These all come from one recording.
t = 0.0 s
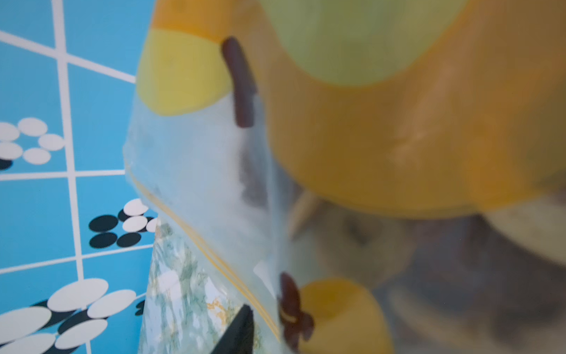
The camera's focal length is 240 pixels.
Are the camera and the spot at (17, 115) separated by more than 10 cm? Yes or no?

Yes

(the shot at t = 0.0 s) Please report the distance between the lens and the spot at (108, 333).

38.0 cm

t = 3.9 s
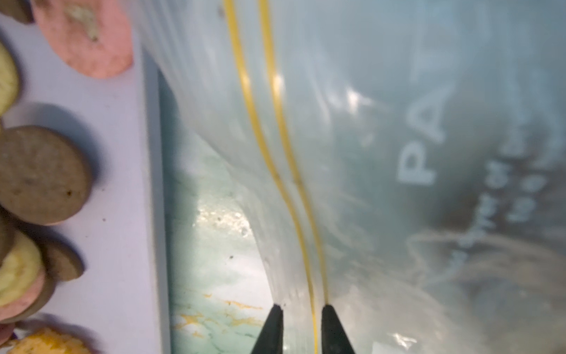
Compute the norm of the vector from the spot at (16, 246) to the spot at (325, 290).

12.5 cm

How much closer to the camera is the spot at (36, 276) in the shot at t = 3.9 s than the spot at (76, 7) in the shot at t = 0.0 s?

7.4 cm

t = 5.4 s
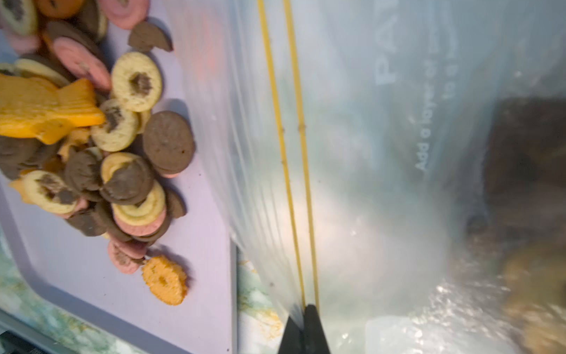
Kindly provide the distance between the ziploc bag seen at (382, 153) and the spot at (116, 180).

15.1 cm

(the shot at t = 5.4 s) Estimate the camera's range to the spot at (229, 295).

16.0 cm

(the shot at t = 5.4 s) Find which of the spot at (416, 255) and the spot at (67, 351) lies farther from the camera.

The spot at (67, 351)

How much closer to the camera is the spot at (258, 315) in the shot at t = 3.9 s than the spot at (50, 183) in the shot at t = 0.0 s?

11.0 cm

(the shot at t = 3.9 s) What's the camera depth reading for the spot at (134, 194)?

9.9 cm

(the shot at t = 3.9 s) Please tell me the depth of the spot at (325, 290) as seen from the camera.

10.3 cm

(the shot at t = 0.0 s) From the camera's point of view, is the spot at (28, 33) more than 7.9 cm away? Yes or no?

Yes

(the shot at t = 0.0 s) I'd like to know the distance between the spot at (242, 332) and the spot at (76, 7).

22.7 cm

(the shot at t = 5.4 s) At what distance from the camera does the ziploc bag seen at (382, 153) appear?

10.9 cm

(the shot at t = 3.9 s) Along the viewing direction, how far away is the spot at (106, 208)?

10.2 cm

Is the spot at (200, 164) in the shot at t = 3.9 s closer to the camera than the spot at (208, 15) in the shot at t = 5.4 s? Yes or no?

Yes

